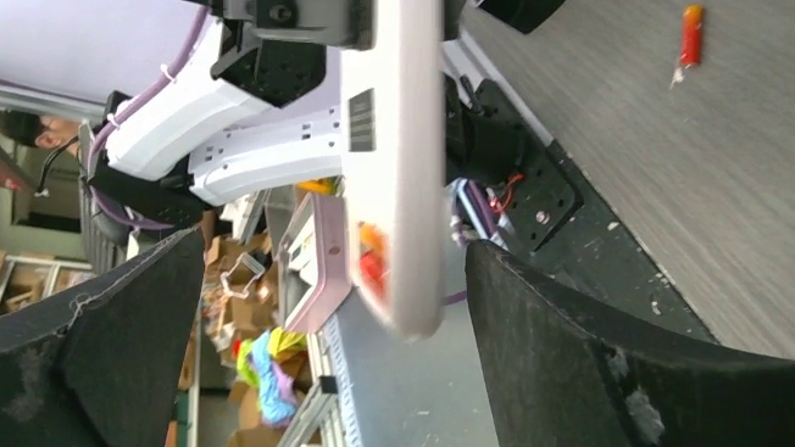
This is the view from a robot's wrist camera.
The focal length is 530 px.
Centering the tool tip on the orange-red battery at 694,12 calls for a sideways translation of 24.2 centimetres to the right.
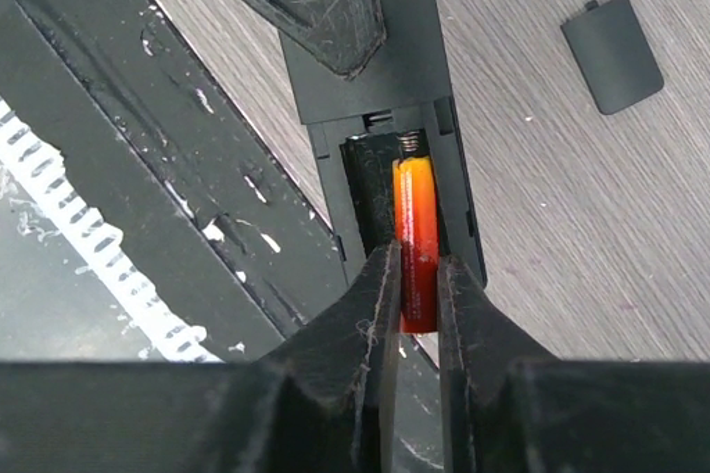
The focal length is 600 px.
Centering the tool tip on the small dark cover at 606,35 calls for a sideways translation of 9.6 centimetres to the right.
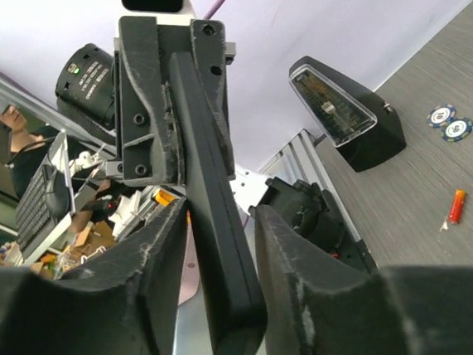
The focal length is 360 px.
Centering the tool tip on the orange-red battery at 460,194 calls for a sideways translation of 28.5 centimetres to the right.
